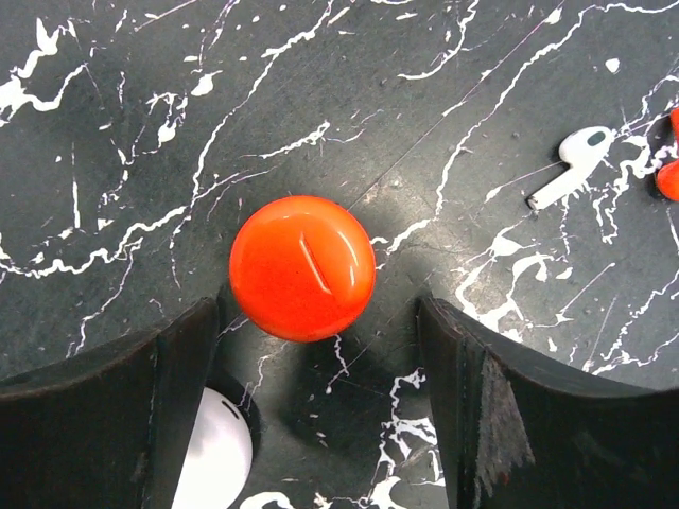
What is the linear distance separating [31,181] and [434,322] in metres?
0.158

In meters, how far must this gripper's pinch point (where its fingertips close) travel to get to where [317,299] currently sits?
0.016

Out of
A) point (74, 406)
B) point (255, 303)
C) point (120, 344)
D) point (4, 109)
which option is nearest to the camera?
point (74, 406)

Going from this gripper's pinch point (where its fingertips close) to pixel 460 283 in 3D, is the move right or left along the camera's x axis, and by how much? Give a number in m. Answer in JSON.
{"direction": "right", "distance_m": 0.052}

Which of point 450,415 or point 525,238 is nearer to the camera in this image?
point 450,415

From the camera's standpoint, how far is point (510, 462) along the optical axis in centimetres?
7.7

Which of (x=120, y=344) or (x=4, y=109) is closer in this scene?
(x=120, y=344)

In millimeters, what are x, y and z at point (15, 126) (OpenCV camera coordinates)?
(-123, -50, 157)

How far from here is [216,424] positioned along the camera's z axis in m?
0.144

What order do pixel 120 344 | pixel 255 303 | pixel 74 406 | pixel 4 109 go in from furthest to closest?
pixel 4 109, pixel 255 303, pixel 120 344, pixel 74 406

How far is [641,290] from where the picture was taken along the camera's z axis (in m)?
0.150

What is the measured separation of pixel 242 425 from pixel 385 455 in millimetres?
55

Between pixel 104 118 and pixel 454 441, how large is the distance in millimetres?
162

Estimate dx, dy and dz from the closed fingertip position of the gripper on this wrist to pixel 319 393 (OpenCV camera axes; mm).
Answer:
(0, 34, 8)

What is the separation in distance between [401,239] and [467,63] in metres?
0.067

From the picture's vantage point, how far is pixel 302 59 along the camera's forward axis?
0.494 feet

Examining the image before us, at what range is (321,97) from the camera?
15.1 centimetres

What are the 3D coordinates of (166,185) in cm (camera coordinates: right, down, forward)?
(-6.5, -2.7, 15.5)

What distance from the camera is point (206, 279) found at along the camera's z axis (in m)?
0.157

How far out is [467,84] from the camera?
0.149 meters

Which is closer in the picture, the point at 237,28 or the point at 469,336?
the point at 469,336

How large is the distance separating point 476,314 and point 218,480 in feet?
0.359

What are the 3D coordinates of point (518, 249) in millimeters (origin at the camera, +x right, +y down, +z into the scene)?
(65, -3, 151)

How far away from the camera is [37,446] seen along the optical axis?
0.188 feet

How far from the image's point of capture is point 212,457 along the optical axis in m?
0.143

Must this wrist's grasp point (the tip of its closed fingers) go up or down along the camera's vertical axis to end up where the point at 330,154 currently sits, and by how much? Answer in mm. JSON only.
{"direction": "up", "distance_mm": 55}
